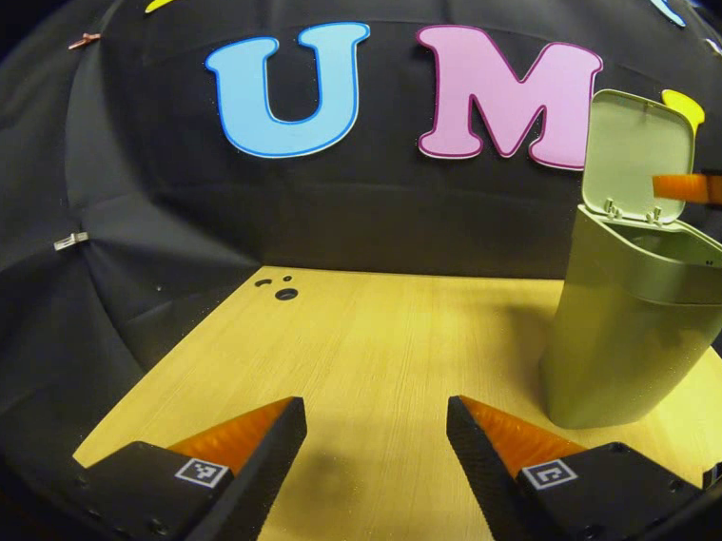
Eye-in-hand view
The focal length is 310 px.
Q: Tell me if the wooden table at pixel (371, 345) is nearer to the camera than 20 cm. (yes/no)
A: No.
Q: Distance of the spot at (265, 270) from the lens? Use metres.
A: 0.818 m.
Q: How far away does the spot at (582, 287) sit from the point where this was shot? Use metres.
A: 0.287 m.
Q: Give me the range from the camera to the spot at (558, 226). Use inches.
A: 20.7 in.
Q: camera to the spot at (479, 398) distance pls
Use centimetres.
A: 38.0 cm.
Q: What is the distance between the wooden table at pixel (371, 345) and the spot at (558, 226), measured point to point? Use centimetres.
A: 46.3 cm.
